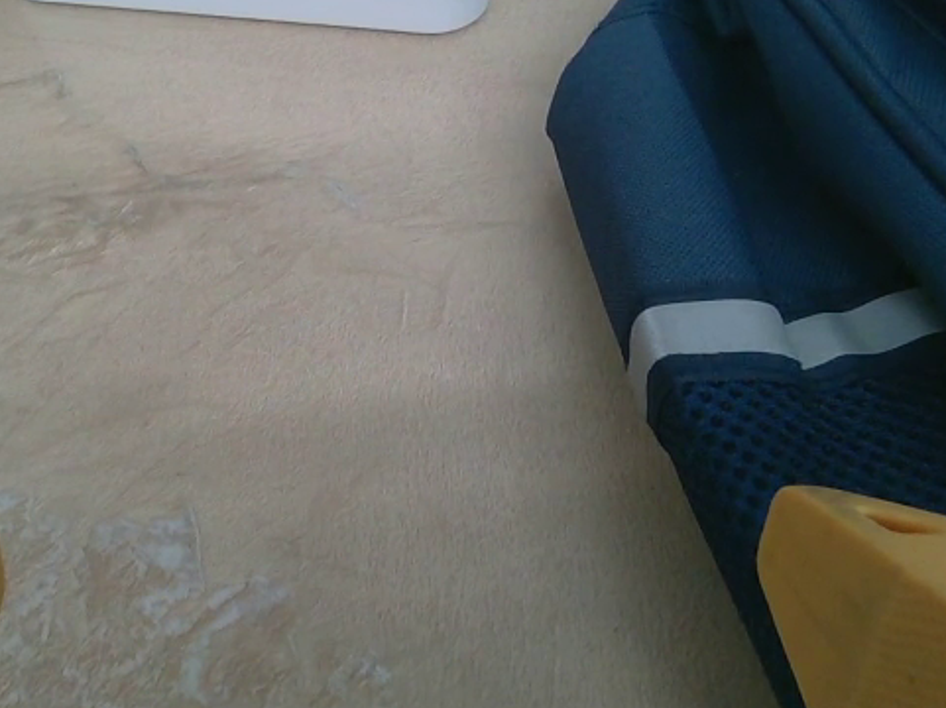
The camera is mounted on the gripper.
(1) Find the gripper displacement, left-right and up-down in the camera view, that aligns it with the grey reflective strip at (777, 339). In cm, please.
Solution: You'd go 6.8 cm right and 0.1 cm up.
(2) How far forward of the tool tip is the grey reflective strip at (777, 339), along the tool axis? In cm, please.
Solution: Still 4.4 cm.
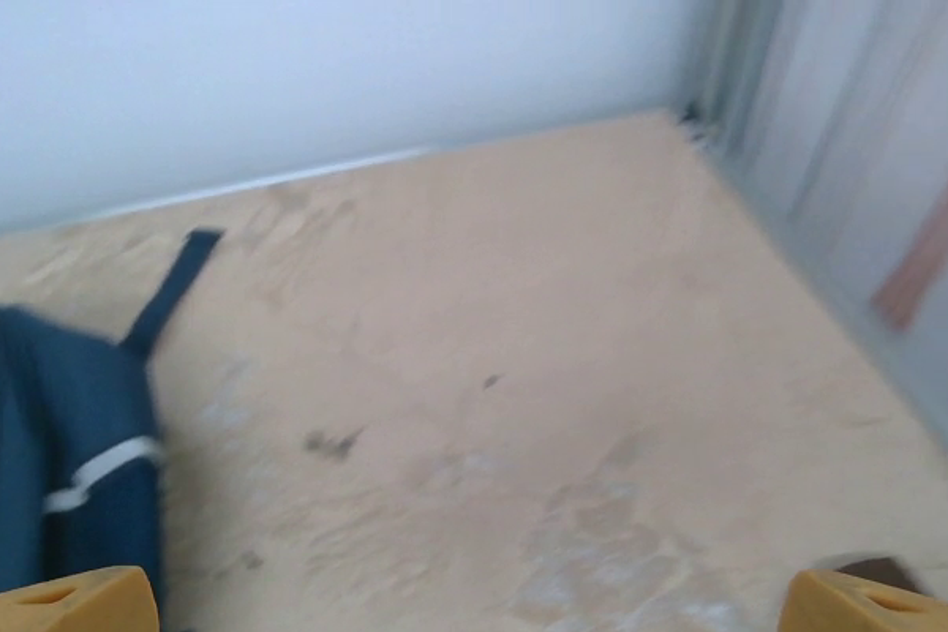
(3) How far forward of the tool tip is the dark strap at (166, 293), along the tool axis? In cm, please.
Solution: Still 35.6 cm.
